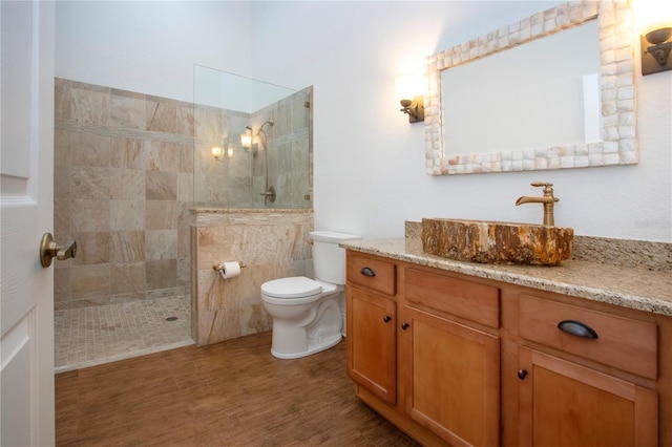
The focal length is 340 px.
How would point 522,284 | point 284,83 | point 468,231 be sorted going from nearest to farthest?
1. point 522,284
2. point 468,231
3. point 284,83

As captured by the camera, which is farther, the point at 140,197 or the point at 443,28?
the point at 140,197

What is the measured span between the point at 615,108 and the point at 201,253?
2.49m

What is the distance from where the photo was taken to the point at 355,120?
2539 mm

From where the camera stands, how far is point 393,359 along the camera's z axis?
4.99 feet

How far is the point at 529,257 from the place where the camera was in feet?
3.86

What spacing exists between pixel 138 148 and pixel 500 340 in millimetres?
3675

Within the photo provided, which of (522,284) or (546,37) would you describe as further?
(546,37)

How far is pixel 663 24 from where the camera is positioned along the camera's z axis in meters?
1.15

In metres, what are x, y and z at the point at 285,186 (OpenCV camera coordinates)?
(-0.49, -0.36, 3.26)

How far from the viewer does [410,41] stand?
2094 mm

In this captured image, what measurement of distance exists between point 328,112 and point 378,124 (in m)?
0.65

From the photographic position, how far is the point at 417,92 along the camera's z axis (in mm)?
2004

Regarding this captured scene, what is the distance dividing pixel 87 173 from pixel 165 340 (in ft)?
6.10

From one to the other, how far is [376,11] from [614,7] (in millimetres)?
1465

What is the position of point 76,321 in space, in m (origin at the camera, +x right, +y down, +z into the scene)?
(-2.24, 0.85, 2.91)

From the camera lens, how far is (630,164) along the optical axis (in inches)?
50.2

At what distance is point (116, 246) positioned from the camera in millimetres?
3395

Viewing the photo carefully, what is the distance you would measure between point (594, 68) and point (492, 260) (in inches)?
35.4

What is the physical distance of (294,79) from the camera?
10.7 feet

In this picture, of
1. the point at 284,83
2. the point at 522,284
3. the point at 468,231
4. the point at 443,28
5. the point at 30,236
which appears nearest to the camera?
the point at 30,236

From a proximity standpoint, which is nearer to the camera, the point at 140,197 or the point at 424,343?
the point at 424,343

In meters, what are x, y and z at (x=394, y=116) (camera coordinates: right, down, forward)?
(0.38, -0.70, 2.22)
